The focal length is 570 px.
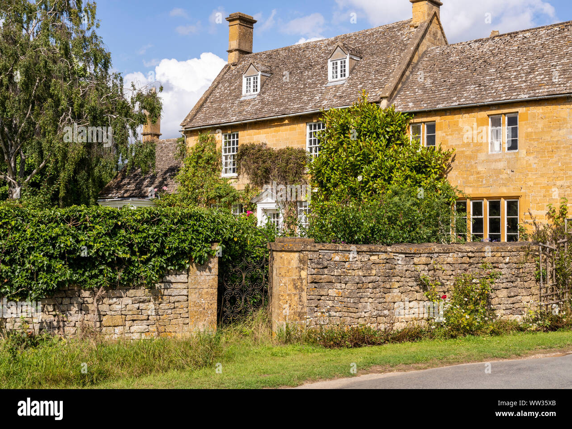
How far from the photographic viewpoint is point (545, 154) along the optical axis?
1780 centimetres

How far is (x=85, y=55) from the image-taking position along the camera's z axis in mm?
25542

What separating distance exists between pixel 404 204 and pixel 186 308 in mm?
6267

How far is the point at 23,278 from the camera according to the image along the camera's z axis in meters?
10.1

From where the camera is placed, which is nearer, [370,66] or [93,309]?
[93,309]

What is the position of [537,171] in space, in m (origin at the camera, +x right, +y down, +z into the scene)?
(7.93, -1.37, 17.91)

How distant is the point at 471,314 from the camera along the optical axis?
1178cm

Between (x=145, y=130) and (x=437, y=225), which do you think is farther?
(x=145, y=130)

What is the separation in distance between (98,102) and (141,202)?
20.0 ft

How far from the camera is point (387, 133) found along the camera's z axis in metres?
19.9

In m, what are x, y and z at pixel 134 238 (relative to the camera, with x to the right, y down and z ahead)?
(-2.82, 0.44, 10.58)

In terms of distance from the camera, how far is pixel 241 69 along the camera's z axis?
93.3 feet

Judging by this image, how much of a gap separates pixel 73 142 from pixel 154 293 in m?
15.1

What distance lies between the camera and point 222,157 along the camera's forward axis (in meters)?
25.5

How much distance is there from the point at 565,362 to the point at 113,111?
21726mm

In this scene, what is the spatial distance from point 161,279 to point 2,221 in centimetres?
298

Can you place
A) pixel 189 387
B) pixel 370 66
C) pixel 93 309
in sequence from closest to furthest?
1. pixel 189 387
2. pixel 93 309
3. pixel 370 66

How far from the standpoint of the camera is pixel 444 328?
1158cm

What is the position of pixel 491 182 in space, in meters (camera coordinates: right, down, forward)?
(6.78, -1.04, 18.73)

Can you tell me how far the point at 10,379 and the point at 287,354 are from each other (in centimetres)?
445

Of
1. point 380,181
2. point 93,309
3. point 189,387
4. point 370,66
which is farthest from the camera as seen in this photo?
point 370,66

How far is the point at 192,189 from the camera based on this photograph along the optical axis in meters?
25.4

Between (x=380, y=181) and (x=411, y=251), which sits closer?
(x=411, y=251)
